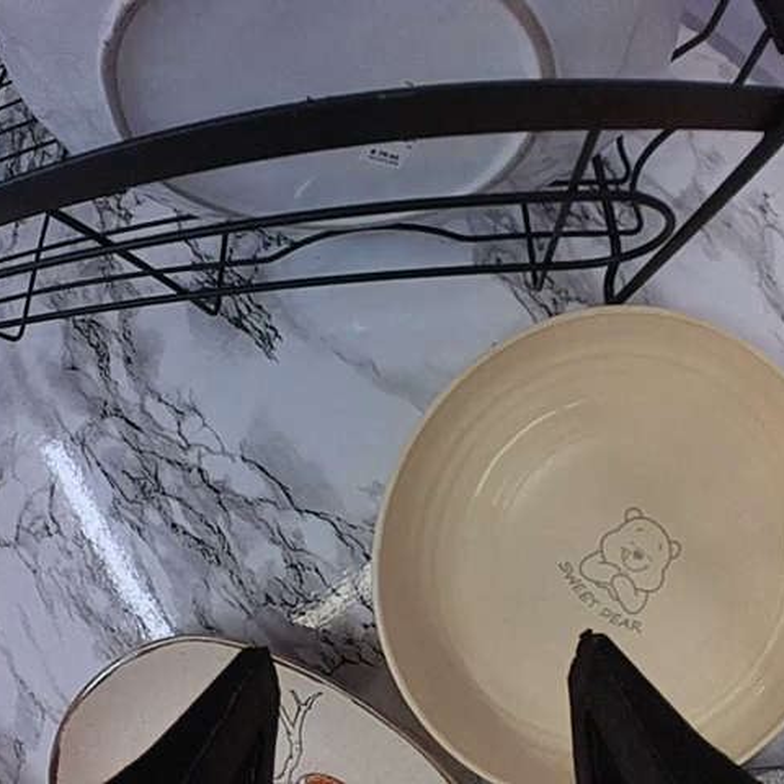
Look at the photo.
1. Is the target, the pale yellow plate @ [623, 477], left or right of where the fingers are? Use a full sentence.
To bring the tool in line with the pale yellow plate @ [623, 477], nudge it right.
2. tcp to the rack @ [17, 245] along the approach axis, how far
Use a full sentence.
The remaining forward travel before the fingers are even with the rack @ [17, 245] is 0.230 m.
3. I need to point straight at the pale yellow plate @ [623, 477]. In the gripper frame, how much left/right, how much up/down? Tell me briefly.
It's 0.084 m to the right and 0.042 m down.
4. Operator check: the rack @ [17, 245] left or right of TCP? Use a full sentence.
In the photo, the rack @ [17, 245] is found to the left of the gripper.
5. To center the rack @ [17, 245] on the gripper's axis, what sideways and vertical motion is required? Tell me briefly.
Shift 0.246 m to the left and 0.041 m up.
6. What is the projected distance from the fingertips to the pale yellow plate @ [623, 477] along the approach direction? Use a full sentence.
To be level with the pale yellow plate @ [623, 477], the gripper must still advance 0.117 m.
